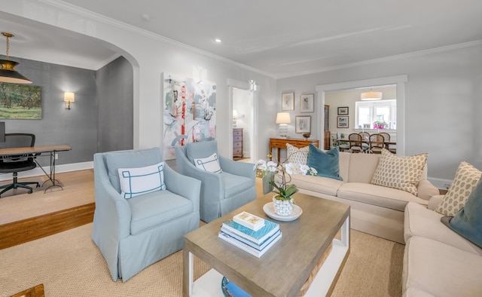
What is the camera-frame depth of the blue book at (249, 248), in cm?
133.3
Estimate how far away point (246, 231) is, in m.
1.359
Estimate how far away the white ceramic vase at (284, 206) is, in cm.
169.4
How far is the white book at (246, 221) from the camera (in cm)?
139.5
